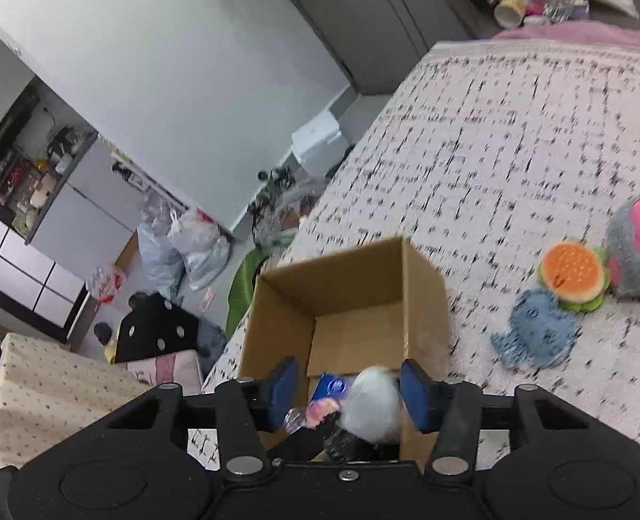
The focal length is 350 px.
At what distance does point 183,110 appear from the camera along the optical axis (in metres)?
1.160

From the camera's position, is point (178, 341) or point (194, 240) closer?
point (178, 341)

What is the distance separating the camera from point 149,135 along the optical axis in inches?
44.30

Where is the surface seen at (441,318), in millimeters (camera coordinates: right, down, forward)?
(95, 45, 260)

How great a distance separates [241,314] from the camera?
1.182 metres

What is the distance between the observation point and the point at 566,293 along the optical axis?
8.37 inches

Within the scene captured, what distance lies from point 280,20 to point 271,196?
77.7 cm

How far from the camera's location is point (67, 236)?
1879mm

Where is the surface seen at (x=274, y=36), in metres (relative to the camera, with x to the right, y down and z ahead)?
(-0.208, -0.932, 1.238)

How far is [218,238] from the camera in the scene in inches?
53.76

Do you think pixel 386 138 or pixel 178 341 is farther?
pixel 178 341

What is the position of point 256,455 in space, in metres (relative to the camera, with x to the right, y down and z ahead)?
(-0.013, 0.037, 0.059)

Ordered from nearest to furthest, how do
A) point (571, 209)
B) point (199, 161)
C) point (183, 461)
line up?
1. point (183, 461)
2. point (571, 209)
3. point (199, 161)

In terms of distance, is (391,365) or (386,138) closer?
(391,365)

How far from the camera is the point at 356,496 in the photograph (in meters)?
0.047

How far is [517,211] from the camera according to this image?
30.1 cm

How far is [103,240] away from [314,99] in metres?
1.667

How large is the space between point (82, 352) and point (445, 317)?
267.6 cm

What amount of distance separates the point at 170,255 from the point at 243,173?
1.555 ft

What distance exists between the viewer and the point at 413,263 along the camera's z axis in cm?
24.4

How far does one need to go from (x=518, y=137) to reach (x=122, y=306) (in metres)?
2.206

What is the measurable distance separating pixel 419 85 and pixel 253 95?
98.1 centimetres

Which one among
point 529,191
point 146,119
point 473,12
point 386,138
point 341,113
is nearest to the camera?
point 529,191
